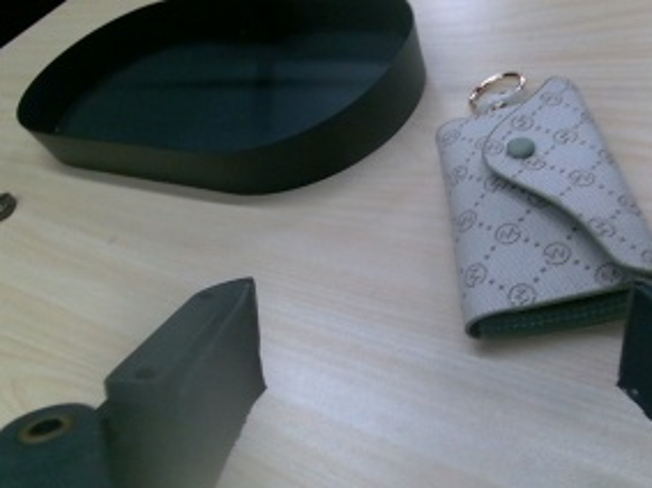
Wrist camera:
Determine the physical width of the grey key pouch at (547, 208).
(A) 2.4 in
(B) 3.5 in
(A) 2.4 in
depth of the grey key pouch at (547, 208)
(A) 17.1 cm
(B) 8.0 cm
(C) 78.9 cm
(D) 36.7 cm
(A) 17.1 cm
